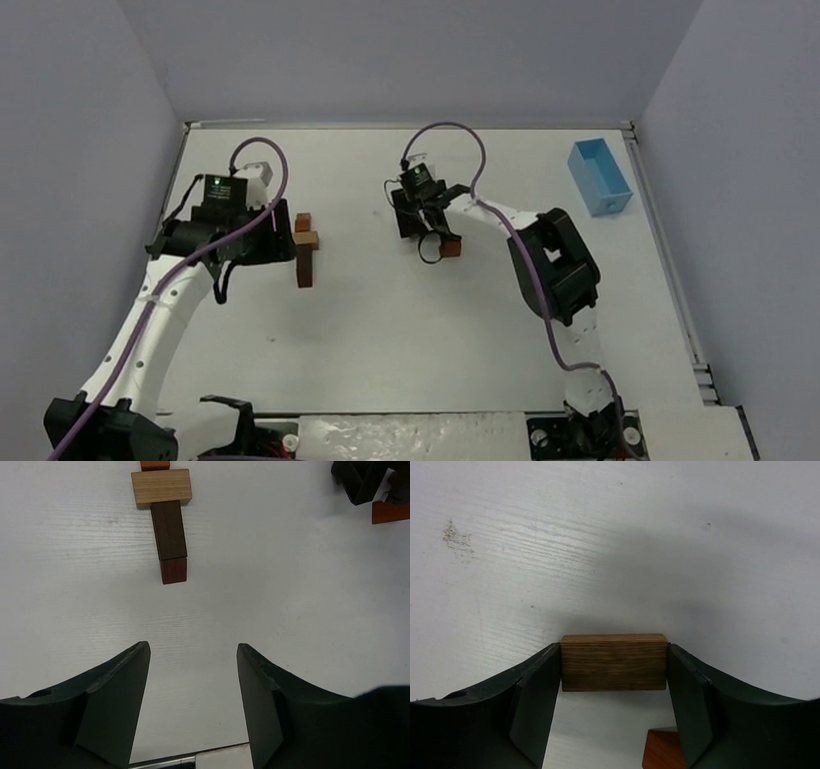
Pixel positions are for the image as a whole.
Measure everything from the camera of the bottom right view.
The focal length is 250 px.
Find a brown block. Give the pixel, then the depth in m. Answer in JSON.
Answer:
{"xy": [614, 666], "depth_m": 0.138}

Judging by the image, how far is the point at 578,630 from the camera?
15.0 centimetres

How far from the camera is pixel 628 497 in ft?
0.451

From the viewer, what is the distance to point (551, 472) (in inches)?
5.27

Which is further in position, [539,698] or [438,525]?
[438,525]

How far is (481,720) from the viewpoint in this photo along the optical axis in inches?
2.44

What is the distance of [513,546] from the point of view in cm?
14.0

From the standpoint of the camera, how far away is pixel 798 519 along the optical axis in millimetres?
143

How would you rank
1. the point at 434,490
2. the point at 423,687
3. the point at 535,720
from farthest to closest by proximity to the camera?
1. the point at 423,687
2. the point at 434,490
3. the point at 535,720

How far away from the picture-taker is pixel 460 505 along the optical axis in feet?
0.444

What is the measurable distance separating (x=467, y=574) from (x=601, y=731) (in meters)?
0.125

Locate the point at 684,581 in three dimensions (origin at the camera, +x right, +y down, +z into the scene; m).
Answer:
(0.040, -0.019, 0.147)

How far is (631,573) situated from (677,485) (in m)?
0.054

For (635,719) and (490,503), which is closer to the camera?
(490,503)

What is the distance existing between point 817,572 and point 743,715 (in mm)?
137

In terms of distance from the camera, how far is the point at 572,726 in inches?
6.37

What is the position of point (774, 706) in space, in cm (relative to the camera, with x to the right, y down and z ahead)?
(2.9, 1.7, 4.7)

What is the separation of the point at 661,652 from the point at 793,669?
0.300 ft
